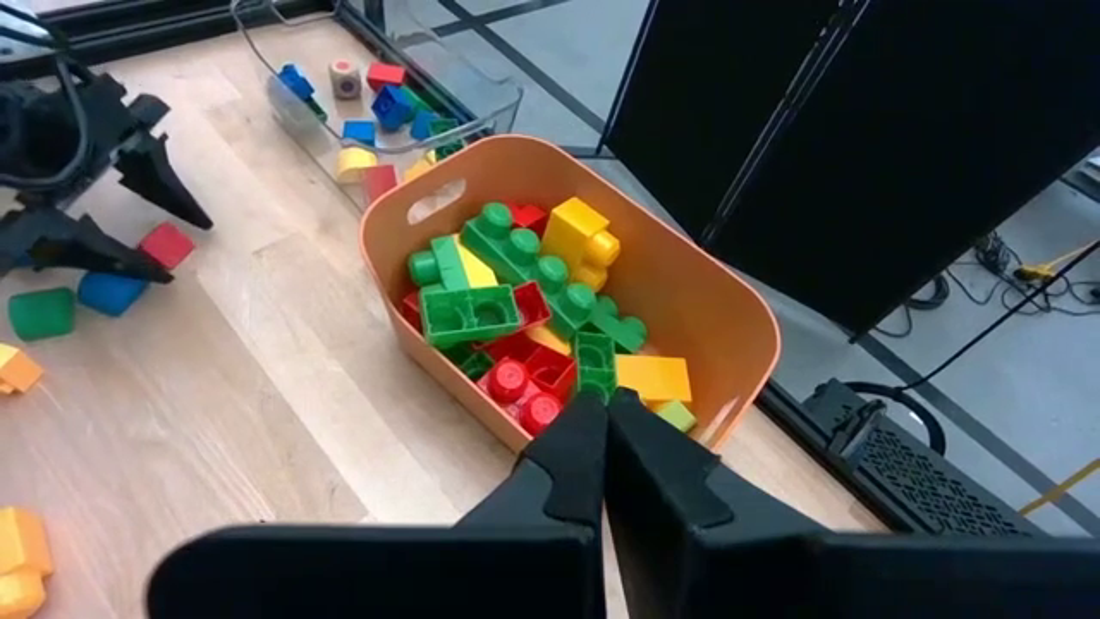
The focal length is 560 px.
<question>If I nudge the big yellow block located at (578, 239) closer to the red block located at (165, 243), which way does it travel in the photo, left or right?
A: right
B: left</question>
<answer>B: left</answer>
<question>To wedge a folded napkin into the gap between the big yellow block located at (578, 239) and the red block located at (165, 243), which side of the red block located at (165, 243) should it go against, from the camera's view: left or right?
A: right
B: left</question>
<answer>A: right</answer>
